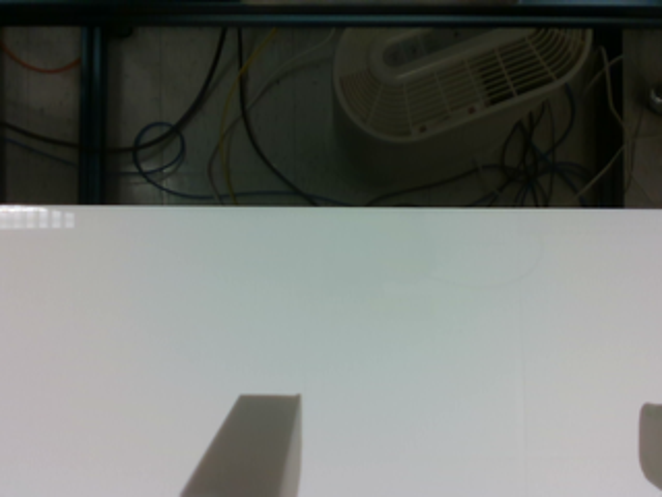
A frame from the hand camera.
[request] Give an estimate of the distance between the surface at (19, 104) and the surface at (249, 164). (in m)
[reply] 0.55 meters
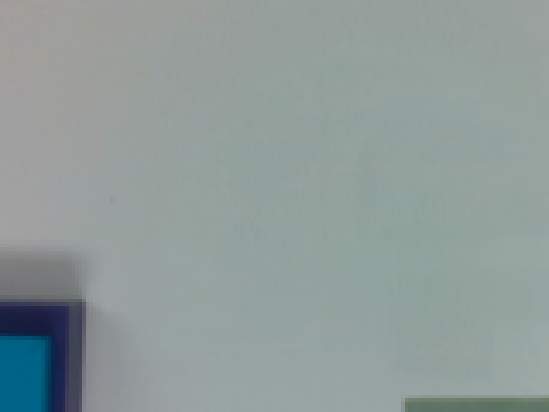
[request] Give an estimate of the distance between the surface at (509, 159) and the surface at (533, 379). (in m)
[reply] 0.08 meters
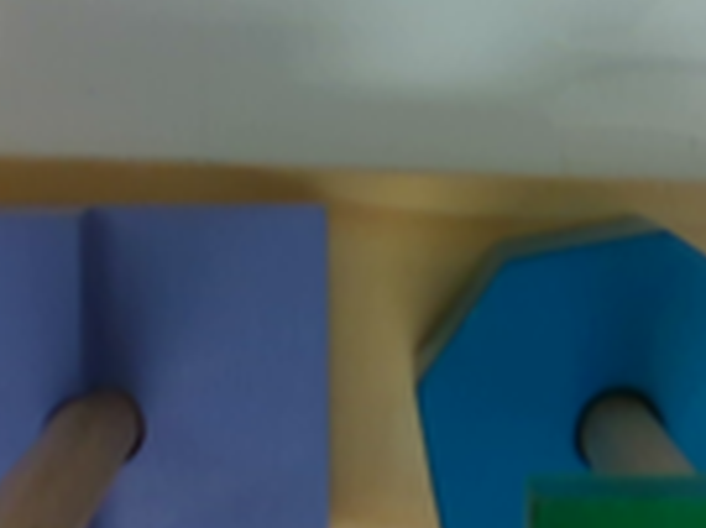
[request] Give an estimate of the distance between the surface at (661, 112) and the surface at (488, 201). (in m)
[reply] 0.04 meters
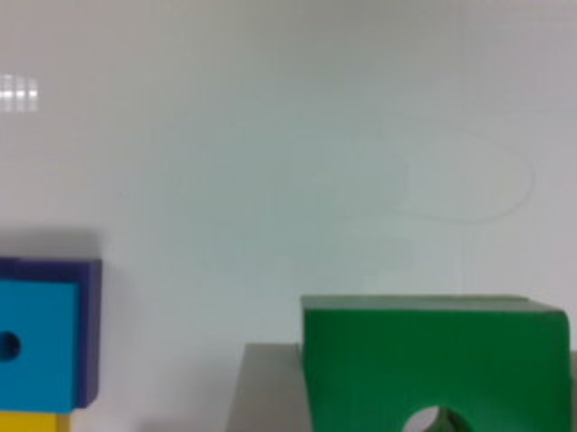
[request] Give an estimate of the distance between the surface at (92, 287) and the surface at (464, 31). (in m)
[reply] 0.25 meters
